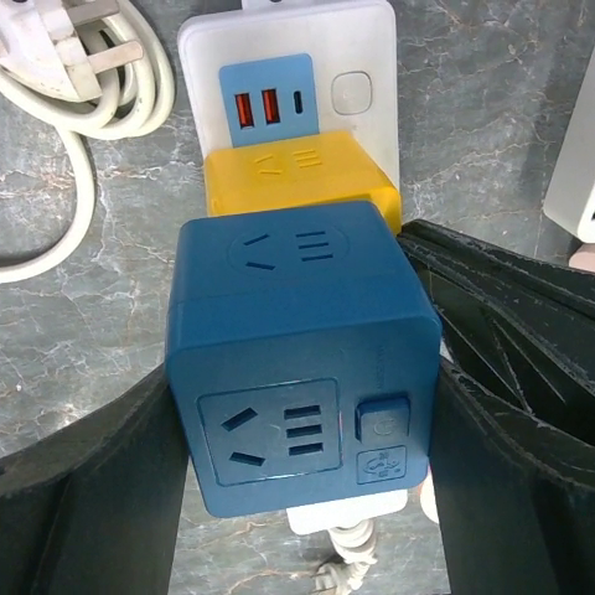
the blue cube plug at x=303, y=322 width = 0.057 m
